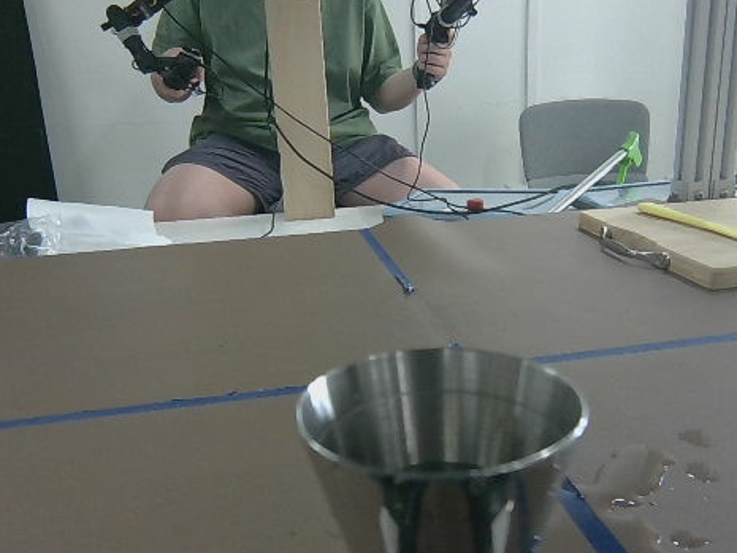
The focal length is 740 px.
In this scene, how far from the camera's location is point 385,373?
14.1 cm

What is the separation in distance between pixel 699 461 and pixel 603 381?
89 millimetres

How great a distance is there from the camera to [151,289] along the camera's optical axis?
0.624m

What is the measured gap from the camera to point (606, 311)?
1.662ft

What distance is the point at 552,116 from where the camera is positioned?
2415 mm

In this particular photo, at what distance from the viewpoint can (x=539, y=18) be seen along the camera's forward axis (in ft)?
8.766

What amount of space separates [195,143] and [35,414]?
1.403 metres

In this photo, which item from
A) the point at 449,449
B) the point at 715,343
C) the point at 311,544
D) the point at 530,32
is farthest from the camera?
the point at 530,32

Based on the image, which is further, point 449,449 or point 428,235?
point 428,235

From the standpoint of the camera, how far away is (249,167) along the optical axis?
1.646 metres

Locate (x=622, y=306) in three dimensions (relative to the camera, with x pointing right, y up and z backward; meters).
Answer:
(0.178, -0.021, -0.512)

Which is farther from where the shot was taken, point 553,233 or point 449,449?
point 553,233

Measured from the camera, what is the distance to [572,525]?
0.901ft

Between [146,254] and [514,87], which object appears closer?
[146,254]

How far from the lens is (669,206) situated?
0.743 m

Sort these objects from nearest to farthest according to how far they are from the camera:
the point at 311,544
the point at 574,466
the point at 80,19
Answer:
the point at 311,544, the point at 574,466, the point at 80,19

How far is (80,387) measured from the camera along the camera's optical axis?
0.433 metres

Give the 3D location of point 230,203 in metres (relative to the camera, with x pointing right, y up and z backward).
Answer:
(-0.286, 0.151, -1.556)

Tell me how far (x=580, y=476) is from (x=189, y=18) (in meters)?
1.662

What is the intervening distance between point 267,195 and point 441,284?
1124mm

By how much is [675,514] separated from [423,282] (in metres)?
0.338

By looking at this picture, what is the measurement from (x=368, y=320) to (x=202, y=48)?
1411 millimetres

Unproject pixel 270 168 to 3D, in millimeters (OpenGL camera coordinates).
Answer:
(-220, 241, -1679)
